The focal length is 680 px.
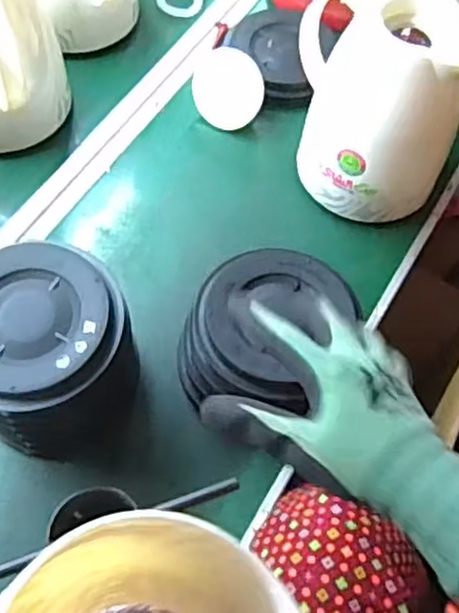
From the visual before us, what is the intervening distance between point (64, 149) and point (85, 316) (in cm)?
33.8

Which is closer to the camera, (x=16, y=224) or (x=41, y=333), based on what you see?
(x=41, y=333)

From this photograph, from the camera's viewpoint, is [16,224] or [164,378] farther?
[16,224]

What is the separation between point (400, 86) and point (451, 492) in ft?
1.295

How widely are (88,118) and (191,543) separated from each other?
612 mm

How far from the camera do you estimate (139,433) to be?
0.627 m

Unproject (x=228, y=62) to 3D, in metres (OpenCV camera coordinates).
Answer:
(-0.002, -0.276, 0.782)

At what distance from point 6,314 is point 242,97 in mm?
403

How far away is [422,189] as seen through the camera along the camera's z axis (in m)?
0.745

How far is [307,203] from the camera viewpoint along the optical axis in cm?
76.7

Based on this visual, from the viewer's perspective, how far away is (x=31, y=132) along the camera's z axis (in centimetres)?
75.1

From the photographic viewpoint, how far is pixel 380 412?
0.383 metres

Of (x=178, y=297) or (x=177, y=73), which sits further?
(x=177, y=73)

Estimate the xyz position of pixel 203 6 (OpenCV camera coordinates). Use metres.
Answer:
(-0.035, -0.401, 0.922)

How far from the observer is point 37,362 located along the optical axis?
0.510 m

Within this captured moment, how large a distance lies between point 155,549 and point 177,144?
1.862 feet

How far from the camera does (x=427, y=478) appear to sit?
14.29 inches

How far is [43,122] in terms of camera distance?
762 mm

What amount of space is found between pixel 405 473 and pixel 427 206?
0.468 m

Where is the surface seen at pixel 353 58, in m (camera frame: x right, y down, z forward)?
(0.119, -0.238, 0.666)

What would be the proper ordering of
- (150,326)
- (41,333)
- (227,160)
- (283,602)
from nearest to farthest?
(283,602)
(41,333)
(150,326)
(227,160)

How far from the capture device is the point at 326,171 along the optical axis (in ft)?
2.364

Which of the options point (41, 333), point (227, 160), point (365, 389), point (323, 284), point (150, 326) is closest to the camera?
point (365, 389)
